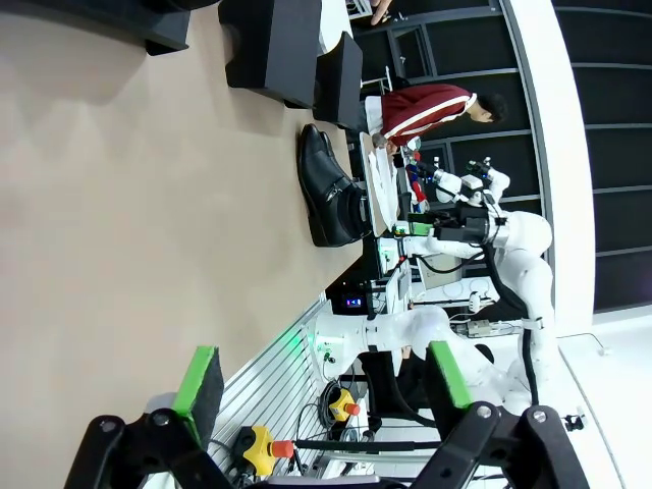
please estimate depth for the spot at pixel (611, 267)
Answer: 395.1 centimetres, roughly.
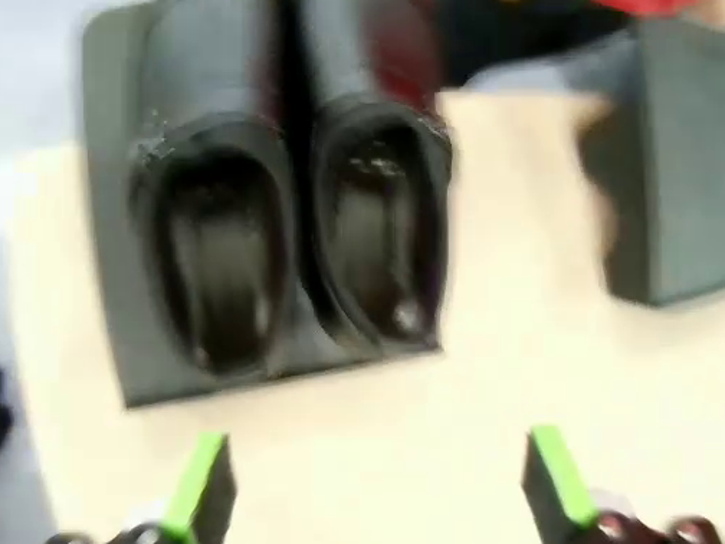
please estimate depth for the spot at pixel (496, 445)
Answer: 40.4 centimetres, roughly.
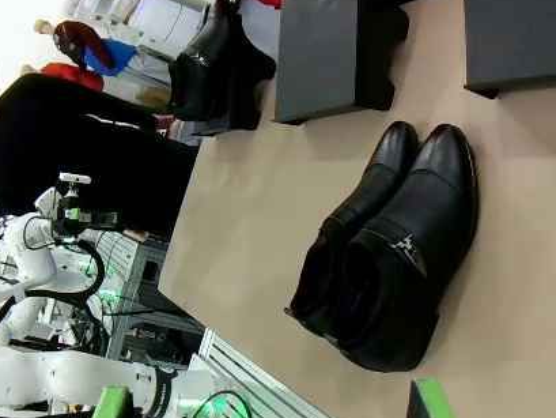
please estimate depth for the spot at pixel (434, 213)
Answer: 47.4 centimetres, roughly.
